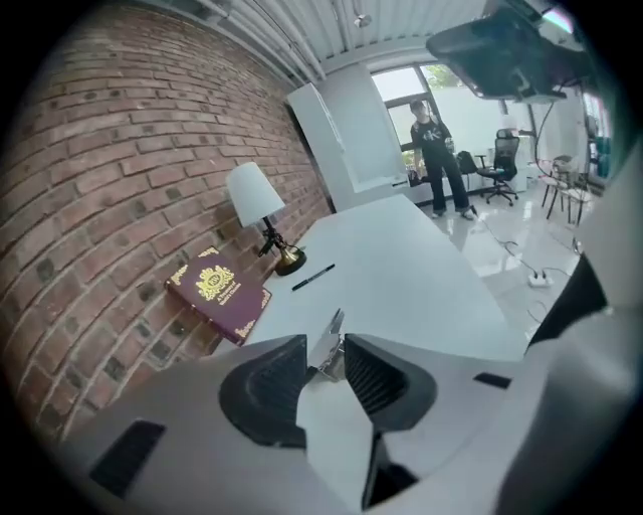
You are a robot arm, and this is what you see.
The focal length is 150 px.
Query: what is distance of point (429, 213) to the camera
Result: About 2.18 m from the camera.
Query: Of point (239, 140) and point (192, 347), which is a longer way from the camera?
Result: I'd go with point (239, 140).
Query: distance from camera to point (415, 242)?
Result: That's 0.38 m.
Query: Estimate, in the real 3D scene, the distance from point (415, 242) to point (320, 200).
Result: Around 1.13 m.
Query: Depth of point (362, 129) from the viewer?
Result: The depth is 1.82 m.
